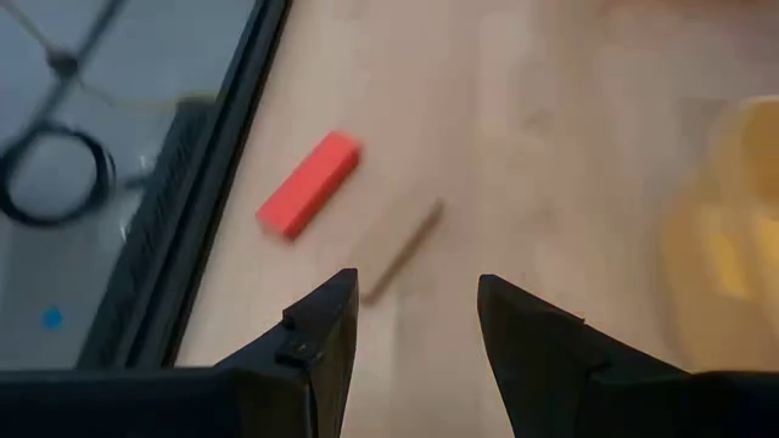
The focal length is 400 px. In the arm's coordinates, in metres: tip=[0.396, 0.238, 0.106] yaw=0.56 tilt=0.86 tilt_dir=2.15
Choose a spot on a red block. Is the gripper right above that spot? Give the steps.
Red block: pixel (308, 184)
Spot straight below the gripper: (417, 362)
Gap right in the image ≈ -0.063 m
Gap up in the image ≈ 0.100 m
Image right, in the arm's axes = (cos(yaw), sin(yaw)) = (cos(0.56), sin(0.56)) = (0.847, 0.531)
Image up, in the arm's axes = (-sin(yaw), cos(yaw)) = (-0.531, 0.847)
Move = gap right * image right + gap up * image up = -0.063 * (0.847, 0.531) + 0.100 * (-0.531, 0.847) = (-0.106, 0.051) m
New position = tip + move = (0.396, 0.238) + (-0.106, 0.051) = (0.290, 0.289) m
Length of the move = sqrt((-0.106)^2 + 0.051^2) = 0.118 m
Lined up (within 0.02 m)? 0.118 >= 0.02, so no
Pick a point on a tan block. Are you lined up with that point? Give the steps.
Tan block: pixel (402, 248)
Spot straight below the gripper: (417, 362)
Gap right in the image ≈ -0.007 m
Gap up in the image ≈ 0.064 m
Image right, in the arm's axes = (cos(yaw), sin(yaw)) = (cos(0.56), sin(0.56)) = (0.847, 0.531)
Image up, in the arm's axes = (-sin(yaw), cos(yaw)) = (-0.531, 0.847)
Move = gap right * image right + gap up * image up = -0.007 * (0.847, 0.531) + 0.064 * (-0.531, 0.847) = (-0.040, 0.050) m
New position = tip + move = (0.396, 0.238) + (-0.040, 0.050) = (0.356, 0.288) m
Length of the move = sqrt((-0.040)^2 + 0.050^2) = 0.064 m
Lined up (within 0.02 m)? 0.064 >= 0.02, so no
